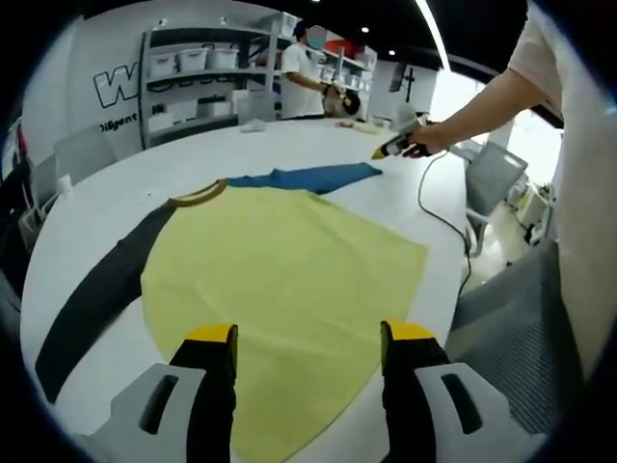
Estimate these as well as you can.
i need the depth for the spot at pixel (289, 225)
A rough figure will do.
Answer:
32 cm
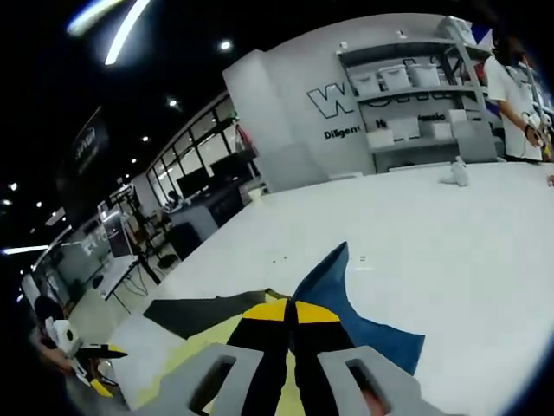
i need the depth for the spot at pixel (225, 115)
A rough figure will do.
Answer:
324 cm
